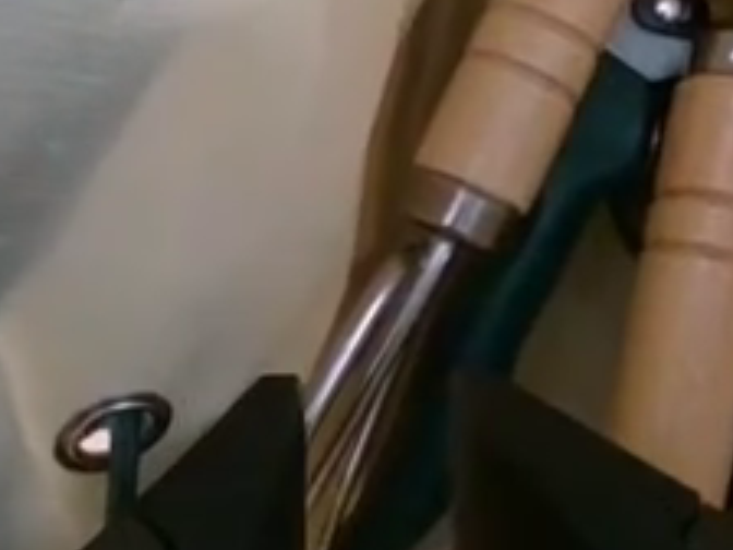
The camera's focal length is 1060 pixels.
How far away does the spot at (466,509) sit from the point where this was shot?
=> Around 0.100 metres.
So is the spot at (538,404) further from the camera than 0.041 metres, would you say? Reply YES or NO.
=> YES
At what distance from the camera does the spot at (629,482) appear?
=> Roughly 0.080 metres from the viewpoint.
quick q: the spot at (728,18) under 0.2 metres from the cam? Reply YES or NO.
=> YES
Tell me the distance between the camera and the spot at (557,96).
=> About 0.134 metres.
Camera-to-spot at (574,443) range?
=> Depth: 0.088 metres.
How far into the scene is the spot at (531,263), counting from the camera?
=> It's about 0.147 metres away.
